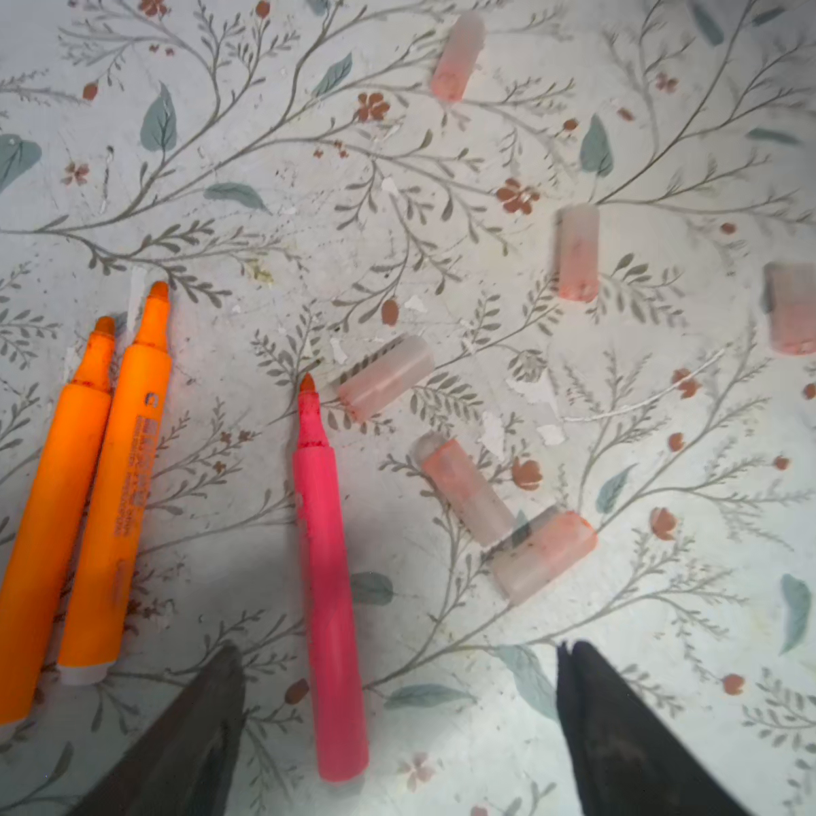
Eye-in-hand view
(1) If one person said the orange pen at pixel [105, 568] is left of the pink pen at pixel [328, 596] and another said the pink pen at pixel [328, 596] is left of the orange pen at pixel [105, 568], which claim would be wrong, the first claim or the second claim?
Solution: the second claim
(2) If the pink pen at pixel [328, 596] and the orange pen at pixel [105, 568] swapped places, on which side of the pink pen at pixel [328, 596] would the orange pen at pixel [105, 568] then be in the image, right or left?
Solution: right
